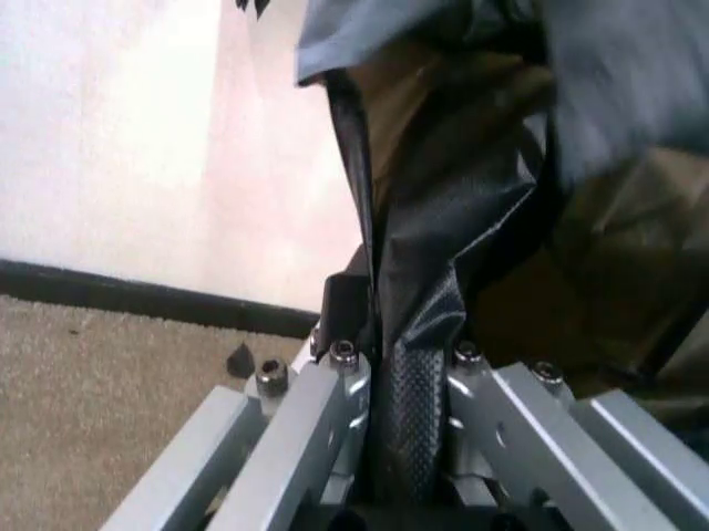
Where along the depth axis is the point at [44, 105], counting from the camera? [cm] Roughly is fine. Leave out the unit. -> 33
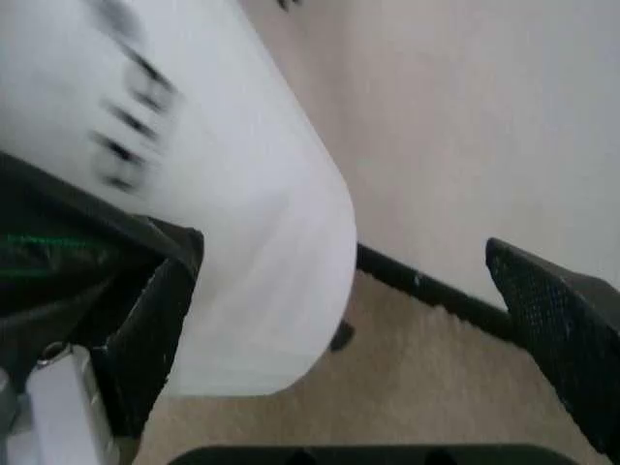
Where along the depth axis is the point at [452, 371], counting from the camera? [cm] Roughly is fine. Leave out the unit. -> 51
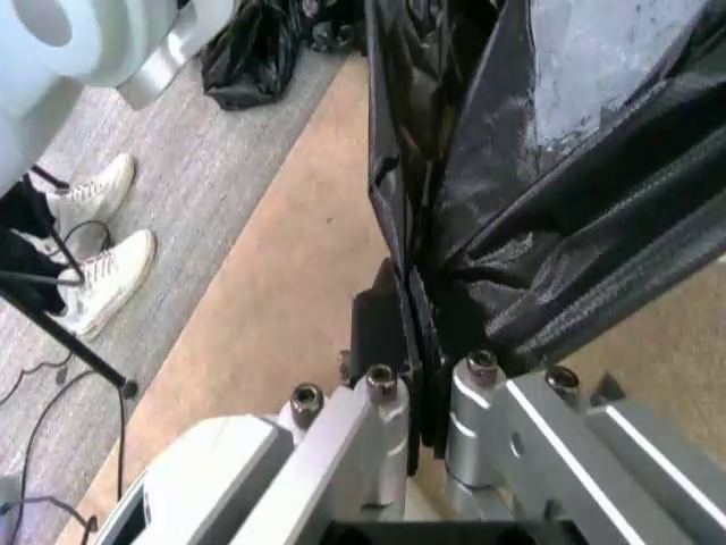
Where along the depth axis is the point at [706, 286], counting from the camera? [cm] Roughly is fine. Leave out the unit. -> 45
